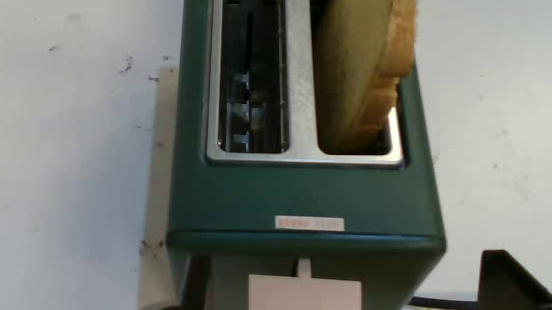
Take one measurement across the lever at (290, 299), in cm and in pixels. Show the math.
Physical span ≈ 5.0 cm
Edge pixels: (248, 299), (361, 299)
Apparent span = 361 − 248 = 113 px
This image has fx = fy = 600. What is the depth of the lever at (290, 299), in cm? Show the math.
Depth = focal length × physical span / apparent span = 600 × 5.0 / 113 = 26.5 cm
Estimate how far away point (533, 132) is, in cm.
49.4
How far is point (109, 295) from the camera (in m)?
0.426
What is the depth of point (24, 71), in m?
0.530
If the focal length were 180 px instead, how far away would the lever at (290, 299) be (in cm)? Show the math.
Depth = focal length × physical span / apparent span = 180 × 5.0 / 113 = 8.0 cm
